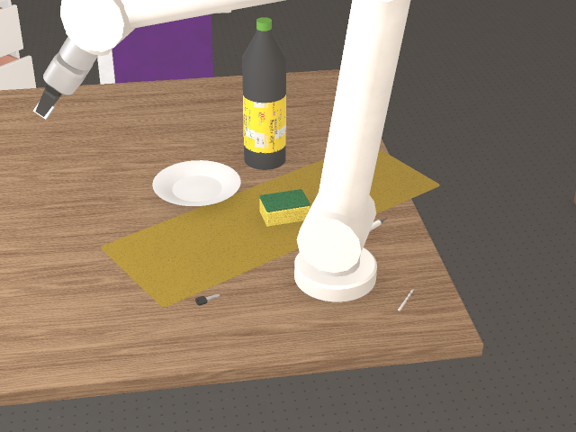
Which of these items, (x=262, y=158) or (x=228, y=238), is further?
(x=262, y=158)

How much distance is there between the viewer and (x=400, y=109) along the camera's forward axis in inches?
148.39

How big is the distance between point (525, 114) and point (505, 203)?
0.676m

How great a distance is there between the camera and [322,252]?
1.588 m

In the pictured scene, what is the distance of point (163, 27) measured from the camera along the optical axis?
3170 mm

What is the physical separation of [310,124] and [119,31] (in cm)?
73.7

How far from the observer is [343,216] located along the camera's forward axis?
5.113 ft

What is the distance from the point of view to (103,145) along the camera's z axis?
2076 mm

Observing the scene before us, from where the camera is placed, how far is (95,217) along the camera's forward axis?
1841 mm

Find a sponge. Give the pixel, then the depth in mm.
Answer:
[283,207], 1803 mm

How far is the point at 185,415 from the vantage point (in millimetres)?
2376

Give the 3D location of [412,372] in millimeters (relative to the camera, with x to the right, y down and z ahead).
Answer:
(327, 409, 2512)

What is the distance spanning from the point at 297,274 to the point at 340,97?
34.5cm

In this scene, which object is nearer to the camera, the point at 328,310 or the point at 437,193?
the point at 328,310

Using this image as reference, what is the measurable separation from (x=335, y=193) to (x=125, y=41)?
1.829 metres

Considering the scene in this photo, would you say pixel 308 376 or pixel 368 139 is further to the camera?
pixel 308 376

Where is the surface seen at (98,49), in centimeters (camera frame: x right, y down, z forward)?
(-30.2, -26.6, 152.9)

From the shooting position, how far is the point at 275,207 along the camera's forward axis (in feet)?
5.914
